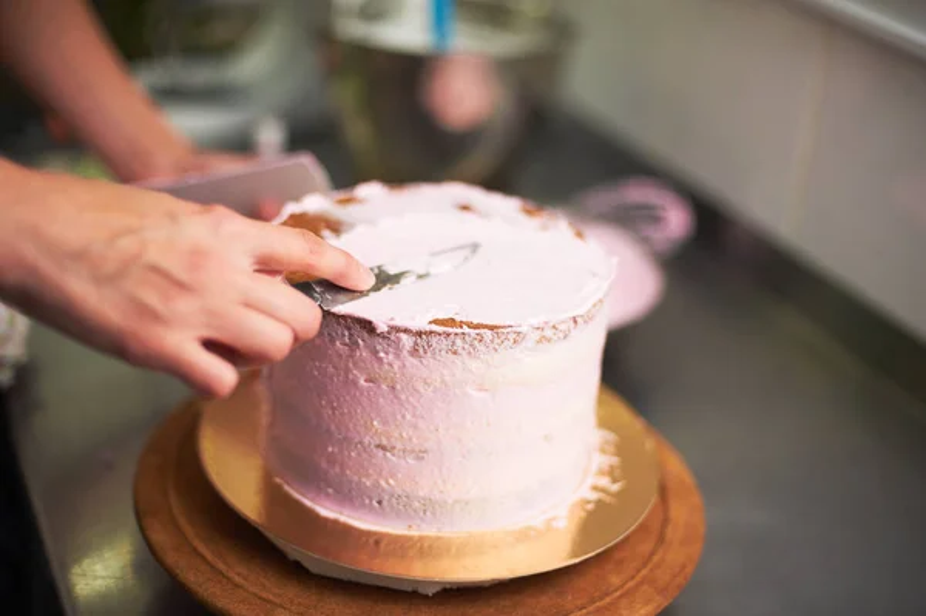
The round layer cake at (446, 365) has a width of 6.9 inches.
Measured from the camera, the round layer cake at (446, 365) is 29.2 inches away.
